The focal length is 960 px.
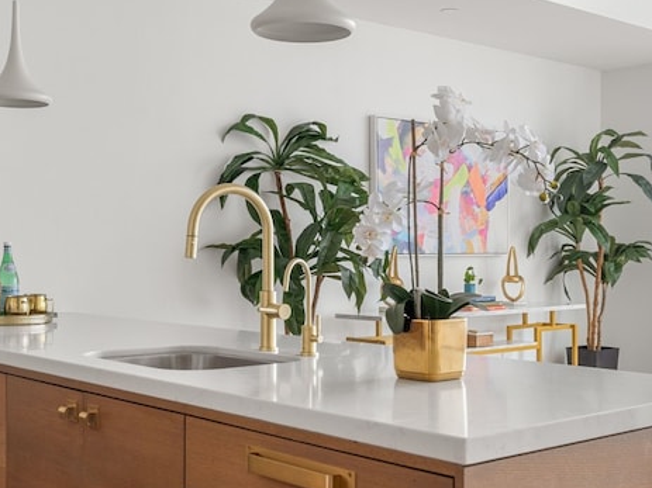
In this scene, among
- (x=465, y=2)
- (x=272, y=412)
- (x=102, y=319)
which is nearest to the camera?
(x=272, y=412)

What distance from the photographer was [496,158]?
1813mm

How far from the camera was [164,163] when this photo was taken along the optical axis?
442cm

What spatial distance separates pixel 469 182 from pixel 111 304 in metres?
2.46

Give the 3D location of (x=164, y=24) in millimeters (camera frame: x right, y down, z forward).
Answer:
(-742, -1005, 4434)

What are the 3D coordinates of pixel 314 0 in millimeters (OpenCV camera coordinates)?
(-25, -539, 2148)

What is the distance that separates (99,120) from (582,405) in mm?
3144

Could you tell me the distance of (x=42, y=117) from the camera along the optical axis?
4026mm

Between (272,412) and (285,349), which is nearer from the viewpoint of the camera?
(272,412)

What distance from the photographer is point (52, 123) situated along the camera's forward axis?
4.06 metres

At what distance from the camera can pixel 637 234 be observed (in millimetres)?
6557

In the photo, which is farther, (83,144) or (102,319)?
(83,144)

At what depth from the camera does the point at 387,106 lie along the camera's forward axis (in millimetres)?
5400

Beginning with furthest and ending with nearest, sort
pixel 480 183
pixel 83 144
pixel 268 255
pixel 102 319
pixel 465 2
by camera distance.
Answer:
1. pixel 480 183
2. pixel 465 2
3. pixel 83 144
4. pixel 102 319
5. pixel 268 255

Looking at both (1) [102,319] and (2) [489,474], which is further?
(1) [102,319]

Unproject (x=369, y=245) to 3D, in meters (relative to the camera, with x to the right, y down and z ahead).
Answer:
(0.09, 0.00, 2.01)

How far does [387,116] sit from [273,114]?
815 millimetres

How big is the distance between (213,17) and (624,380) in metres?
3.32

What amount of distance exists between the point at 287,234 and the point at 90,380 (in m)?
2.68

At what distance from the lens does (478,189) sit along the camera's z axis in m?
5.82

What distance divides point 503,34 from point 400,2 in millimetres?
986

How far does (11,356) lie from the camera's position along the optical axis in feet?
7.55

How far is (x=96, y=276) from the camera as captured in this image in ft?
13.7
